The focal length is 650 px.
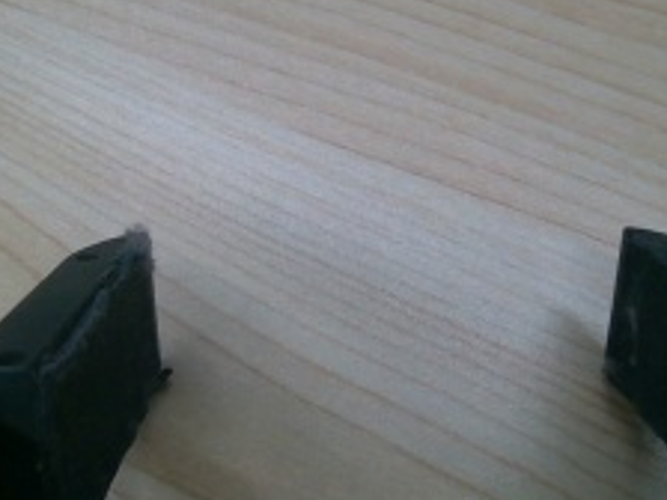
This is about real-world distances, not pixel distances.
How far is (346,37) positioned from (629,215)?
2.85 inches

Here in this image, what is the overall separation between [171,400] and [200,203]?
38mm

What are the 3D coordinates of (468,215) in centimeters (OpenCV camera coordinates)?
(2.7, -0.7, 13.1)

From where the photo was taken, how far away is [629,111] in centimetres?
13.8

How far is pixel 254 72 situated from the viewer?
143 mm

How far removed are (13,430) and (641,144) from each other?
128mm

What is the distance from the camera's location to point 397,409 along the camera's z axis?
0.115m

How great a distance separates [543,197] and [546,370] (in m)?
0.036

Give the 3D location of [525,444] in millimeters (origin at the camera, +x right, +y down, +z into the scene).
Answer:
(33, 33, 113)

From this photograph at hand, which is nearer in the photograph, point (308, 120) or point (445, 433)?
point (445, 433)

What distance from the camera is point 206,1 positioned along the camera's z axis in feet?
0.499

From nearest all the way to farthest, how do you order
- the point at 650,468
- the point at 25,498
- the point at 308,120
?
1. the point at 25,498
2. the point at 650,468
3. the point at 308,120

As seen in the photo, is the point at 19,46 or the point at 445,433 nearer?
the point at 445,433

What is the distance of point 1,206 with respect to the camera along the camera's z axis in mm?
133

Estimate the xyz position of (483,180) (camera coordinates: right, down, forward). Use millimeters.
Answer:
(31, -15, 134)

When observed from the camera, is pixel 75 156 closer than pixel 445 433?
No

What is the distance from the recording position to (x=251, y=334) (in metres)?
0.118

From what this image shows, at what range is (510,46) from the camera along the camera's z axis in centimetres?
14.6

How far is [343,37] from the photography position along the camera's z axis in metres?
0.147

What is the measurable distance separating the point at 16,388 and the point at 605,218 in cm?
11.1

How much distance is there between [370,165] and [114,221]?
53 mm

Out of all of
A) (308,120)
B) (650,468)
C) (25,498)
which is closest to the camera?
(25,498)

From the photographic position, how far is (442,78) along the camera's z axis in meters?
0.142
